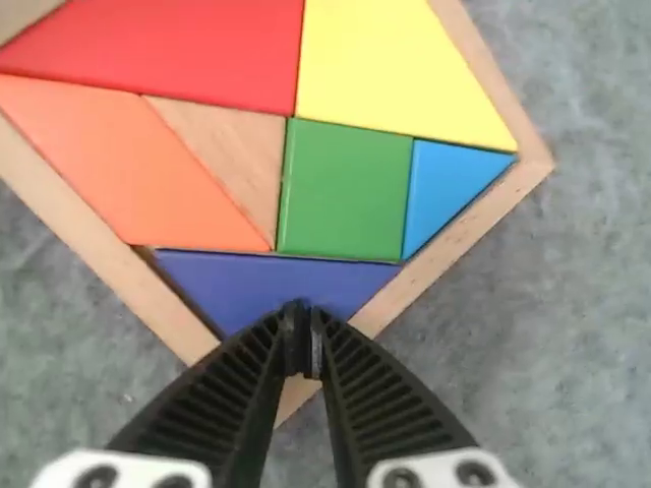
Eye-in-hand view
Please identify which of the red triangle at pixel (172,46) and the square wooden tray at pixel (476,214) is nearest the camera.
The red triangle

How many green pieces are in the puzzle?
One

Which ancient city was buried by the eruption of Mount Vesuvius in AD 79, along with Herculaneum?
Pompeii was buried by that eruption.

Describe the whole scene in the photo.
A wooden tray holding flat, brightly coloured puzzle shapes lies on a mottled grey surface. The pieces fit closely together and include red, yellow, orange, green and blue ones. The dark fingers of a gripper reach in from the bottom edge.

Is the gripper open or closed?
Closed, or very nearly

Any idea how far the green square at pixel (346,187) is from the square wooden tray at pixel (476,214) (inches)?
1.7 inches

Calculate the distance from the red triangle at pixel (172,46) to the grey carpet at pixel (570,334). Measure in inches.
6.0 inches

